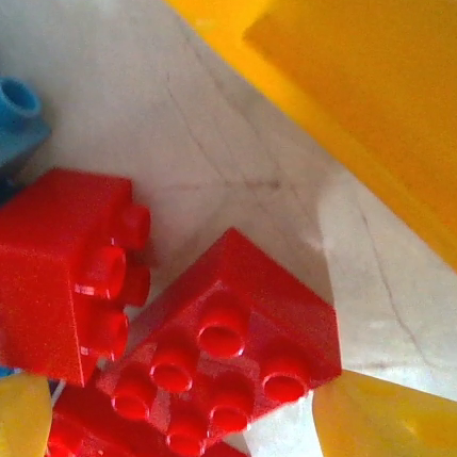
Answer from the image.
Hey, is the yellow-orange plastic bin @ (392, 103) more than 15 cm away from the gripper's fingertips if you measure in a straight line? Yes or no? no
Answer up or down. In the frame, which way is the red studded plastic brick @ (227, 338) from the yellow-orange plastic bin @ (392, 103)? down
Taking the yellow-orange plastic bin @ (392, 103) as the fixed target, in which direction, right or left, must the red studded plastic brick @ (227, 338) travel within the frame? right
